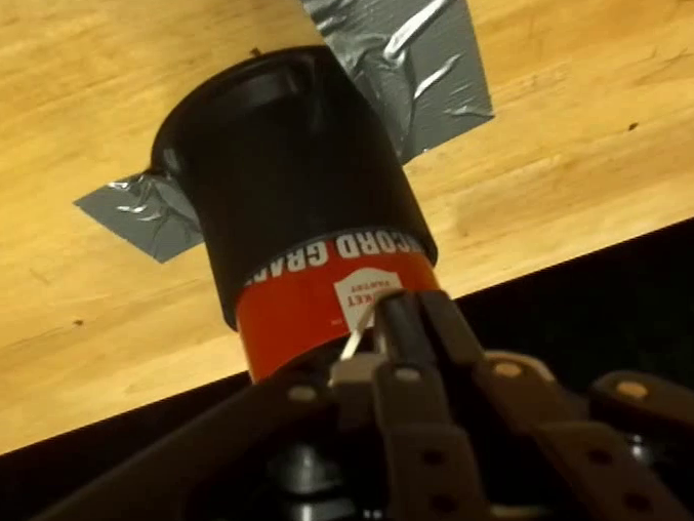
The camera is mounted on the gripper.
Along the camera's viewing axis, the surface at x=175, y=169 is 277 mm out.
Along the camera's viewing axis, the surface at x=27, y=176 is 270 mm out.
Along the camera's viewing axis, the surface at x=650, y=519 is 89 mm out.
